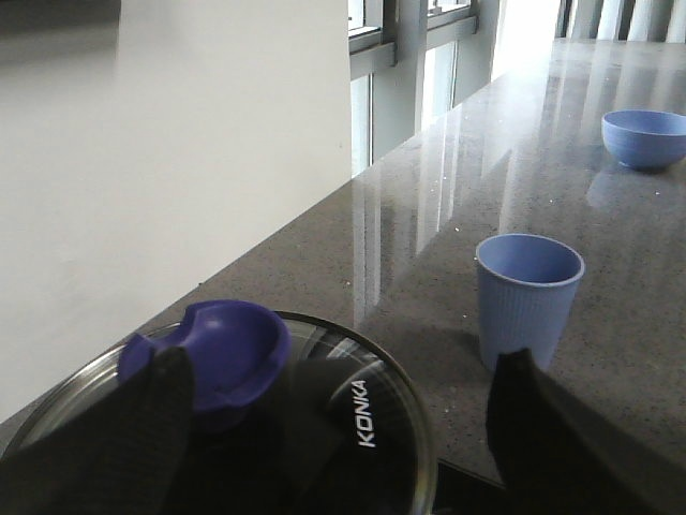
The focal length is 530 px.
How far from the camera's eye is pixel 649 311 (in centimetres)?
51.5

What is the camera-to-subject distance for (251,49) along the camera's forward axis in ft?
1.874

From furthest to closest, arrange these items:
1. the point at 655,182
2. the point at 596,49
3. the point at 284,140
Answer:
the point at 596,49 → the point at 655,182 → the point at 284,140

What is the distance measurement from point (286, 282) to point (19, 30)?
0.326m

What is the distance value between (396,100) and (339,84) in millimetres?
890

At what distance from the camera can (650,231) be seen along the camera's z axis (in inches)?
25.70

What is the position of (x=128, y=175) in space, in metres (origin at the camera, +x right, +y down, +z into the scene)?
(-0.189, -0.053, 0.465)

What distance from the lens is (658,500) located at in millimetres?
65

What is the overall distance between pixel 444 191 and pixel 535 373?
0.698 m

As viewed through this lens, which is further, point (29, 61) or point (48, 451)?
point (29, 61)

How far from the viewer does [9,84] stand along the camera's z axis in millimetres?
365

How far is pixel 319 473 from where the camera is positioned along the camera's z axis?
19.1 cm

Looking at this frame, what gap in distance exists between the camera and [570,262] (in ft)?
1.388

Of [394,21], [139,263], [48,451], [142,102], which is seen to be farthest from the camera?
[394,21]

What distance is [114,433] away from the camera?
0.259 feet

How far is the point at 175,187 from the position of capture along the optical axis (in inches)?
20.27

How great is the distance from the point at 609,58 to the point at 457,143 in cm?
92.0

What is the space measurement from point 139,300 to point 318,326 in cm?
28.8

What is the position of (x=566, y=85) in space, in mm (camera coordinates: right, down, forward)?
(549, -371, 1313)

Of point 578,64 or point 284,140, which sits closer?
point 284,140

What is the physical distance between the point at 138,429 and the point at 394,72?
157.5 centimetres

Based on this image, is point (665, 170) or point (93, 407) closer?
point (93, 407)

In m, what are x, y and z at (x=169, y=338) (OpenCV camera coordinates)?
(-0.068, 0.040, 0.207)
